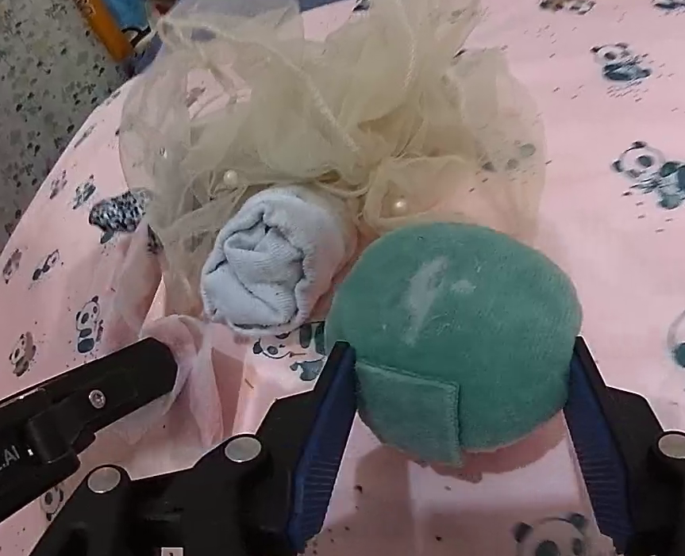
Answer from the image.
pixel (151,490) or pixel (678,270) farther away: pixel (678,270)
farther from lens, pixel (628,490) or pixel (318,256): pixel (318,256)
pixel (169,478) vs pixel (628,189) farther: pixel (628,189)
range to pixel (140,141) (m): 0.178
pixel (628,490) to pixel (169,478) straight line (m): 0.081
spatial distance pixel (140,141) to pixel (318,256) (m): 0.086
